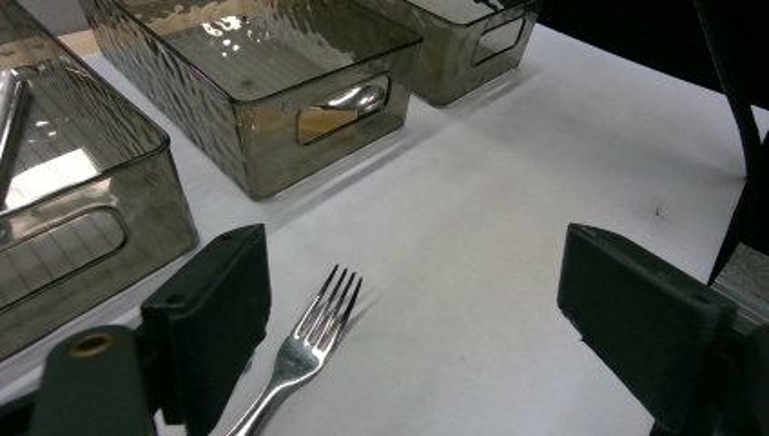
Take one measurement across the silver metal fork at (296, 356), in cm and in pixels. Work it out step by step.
True size ≈ 2.2 cm
Opposite edges: (282, 347), (318, 371)
Size in pixels = √((318 − 282)² + (371 − 347)²) = 43 px
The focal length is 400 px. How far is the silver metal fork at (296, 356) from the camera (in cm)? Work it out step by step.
Distance = focal length × true size ÷ size in pixels = 400 × 2.2 ÷ 43 = 20.5 cm
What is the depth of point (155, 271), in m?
0.216
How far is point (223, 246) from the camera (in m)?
0.085
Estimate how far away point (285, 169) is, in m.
0.258
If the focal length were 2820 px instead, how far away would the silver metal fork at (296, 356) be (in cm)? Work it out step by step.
Distance = focal length × true size ÷ size in pixels = 2820 × 2.2 ÷ 43 = 144.3 cm
